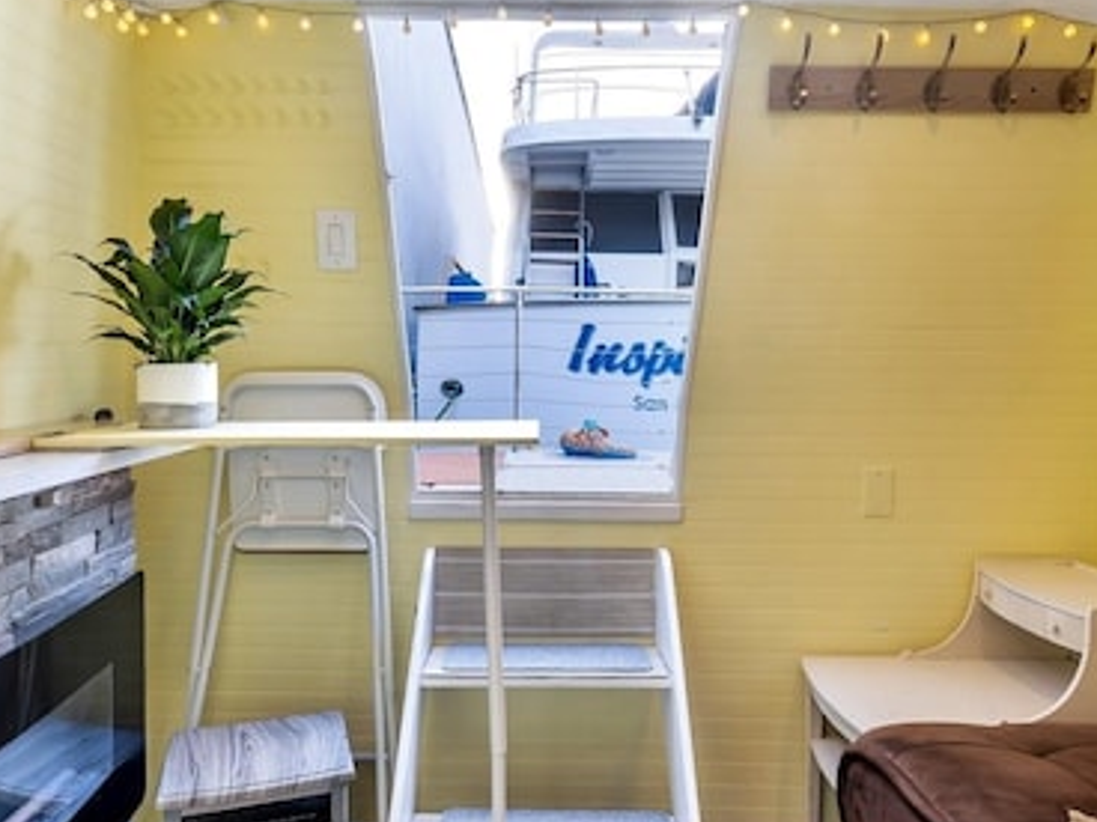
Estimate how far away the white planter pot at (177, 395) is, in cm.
189.6
